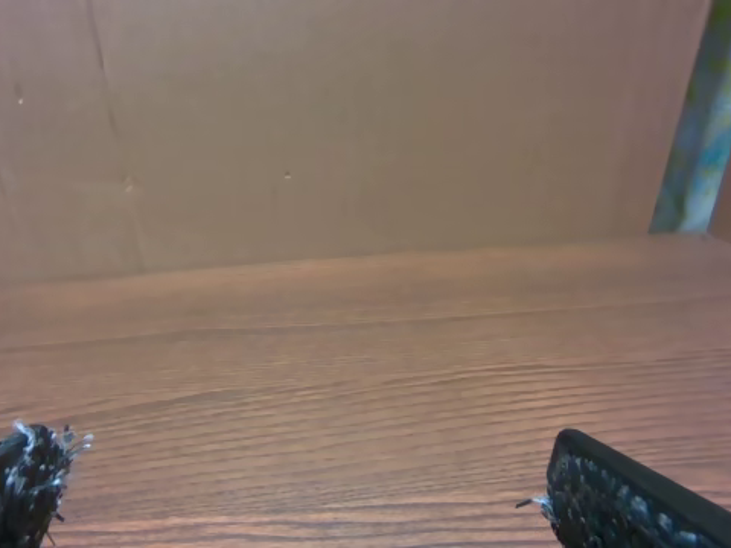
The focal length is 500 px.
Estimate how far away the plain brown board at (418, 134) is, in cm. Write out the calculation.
Real size ~ 65.9 cm
Edges: (124, 134), (672, 134)
Apparent size = 672 - 124 = 548 px
Distance from the camera = focal length * real size / apparent size = 500 * 65.9 / 548 = 60.1 cm
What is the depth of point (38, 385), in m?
0.430
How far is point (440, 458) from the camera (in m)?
0.331
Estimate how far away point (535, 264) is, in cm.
59.1
